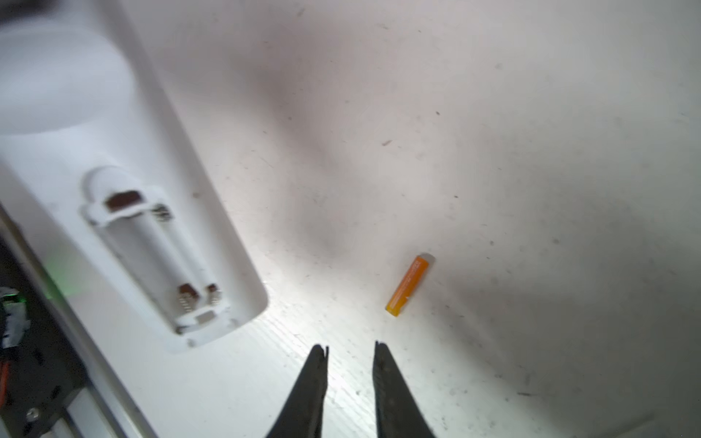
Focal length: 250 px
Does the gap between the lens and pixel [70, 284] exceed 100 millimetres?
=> Yes
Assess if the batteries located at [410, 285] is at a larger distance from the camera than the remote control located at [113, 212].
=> Yes
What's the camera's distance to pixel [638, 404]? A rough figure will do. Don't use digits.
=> One hundred forty-seven millimetres
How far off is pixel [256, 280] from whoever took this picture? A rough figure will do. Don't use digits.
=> One hundred twenty millimetres
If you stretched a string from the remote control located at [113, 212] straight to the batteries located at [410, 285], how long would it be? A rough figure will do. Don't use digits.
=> One hundred sixty-four millimetres
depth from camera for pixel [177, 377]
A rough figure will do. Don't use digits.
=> One hundred ninety-eight millimetres
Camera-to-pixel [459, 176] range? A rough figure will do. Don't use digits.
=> One hundred eighty-eight millimetres
